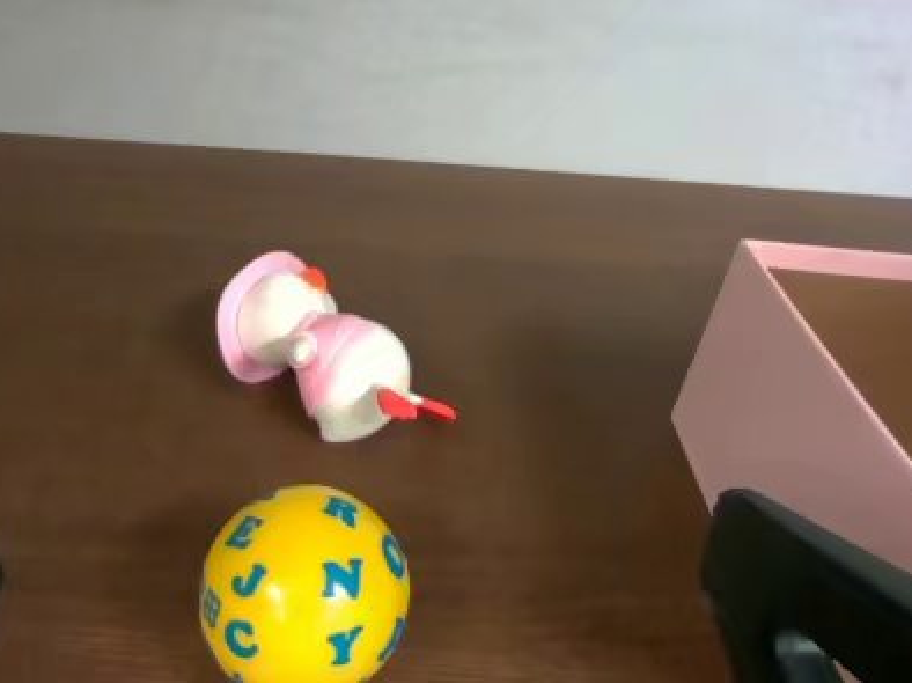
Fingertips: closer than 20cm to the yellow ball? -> yes
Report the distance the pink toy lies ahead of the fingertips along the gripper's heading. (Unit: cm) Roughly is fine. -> 23cm
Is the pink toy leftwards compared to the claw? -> yes
